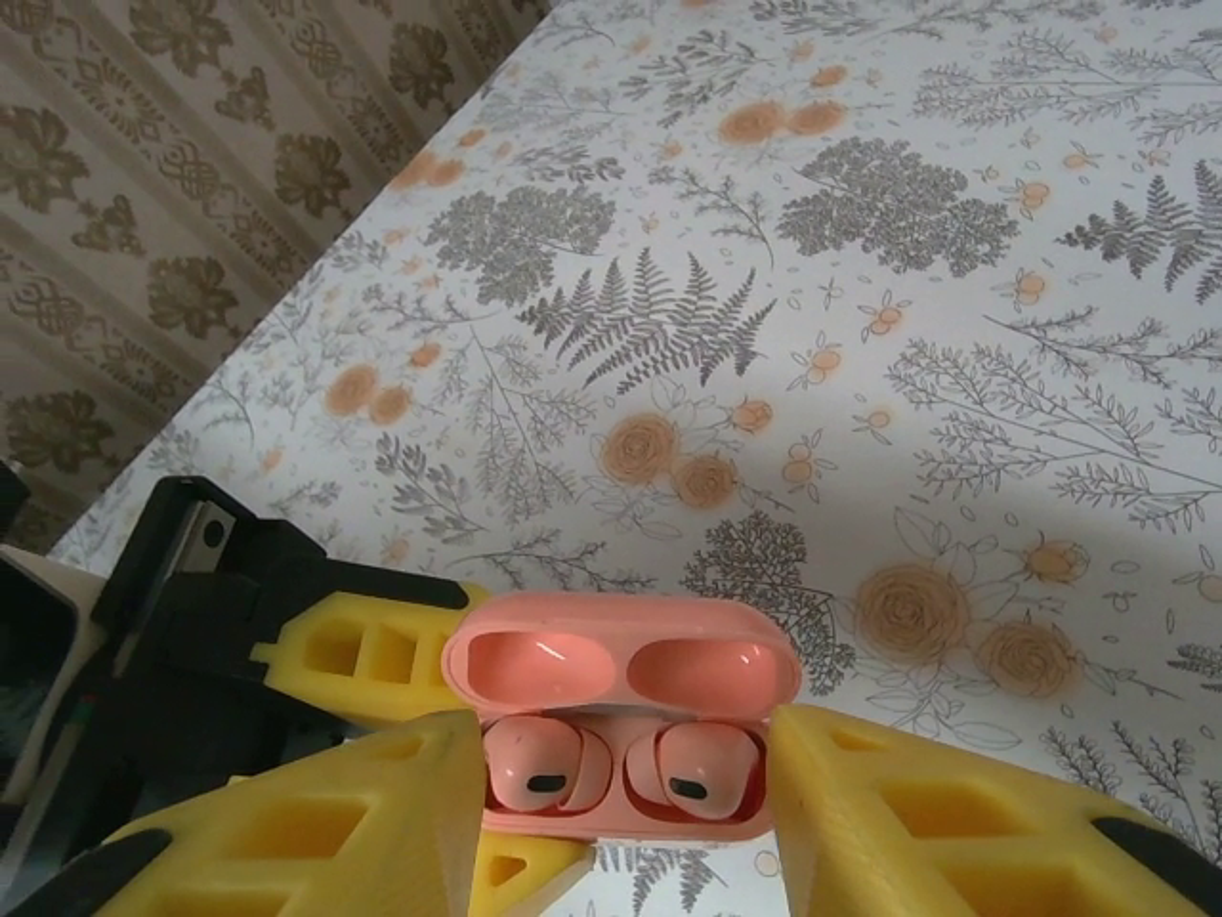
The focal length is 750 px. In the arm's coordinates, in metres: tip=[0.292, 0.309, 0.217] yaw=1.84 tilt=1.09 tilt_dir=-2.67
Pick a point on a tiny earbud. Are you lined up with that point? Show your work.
Tiny earbud: at (545, 763)
Spot straight below the gripper: (699, 790)
Offset right in the image ≈ -0.021 m
Offset up in the image ≈ 0.005 m
Image right, in the arm's axes = (cos(yaw), sin(yaw)) = (cos(1.84), sin(1.84)) = (-0.266, 0.964)
Image up, in the arm's axes = (-sin(yaw), cos(yaw)) = (-0.964, -0.266)
Move = offset right × image right + offset up × image up = -0.021 × (-0.266, 0.964) + 0.005 × (-0.964, -0.266) = (0.001, -0.022) m
New position = tip + move = (0.292, 0.309) + (0.001, -0.022) = (0.293, 0.287) m
Distance to move = √(0.001² + (-0.022)²) = 0.022 m
Lined up (within 0.02 m)? 0.022 ≥ 0.02, so no
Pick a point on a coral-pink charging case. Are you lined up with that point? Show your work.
Coral-pink charging case: at (625, 667)
Spot straight below the gripper: (699, 790)
Offset right in the image ≈ -0.007 m
Offset up in the image ≈ 0.019 m
Image right, in the arm's axes = (cos(yaw), sin(yaw)) = (cos(1.84), sin(1.84)) = (-0.266, 0.964)
Image up, in the arm's axes = (-sin(yaw), cos(yaw)) = (-0.964, -0.266)
Move = offset right × image right + offset up × image up = -0.007 × (-0.266, 0.964) + 0.019 × (-0.964, -0.266) = (-0.016, -0.012) m
New position = tip + move = (0.292, 0.309) + (-0.016, -0.012) = (0.276, 0.297) m
Distance to move = √((-0.016)² + (-0.012)²) = 0.02000 m
Lined up (within 0.02 m)? 0.02000 ≥ 0.02, so no
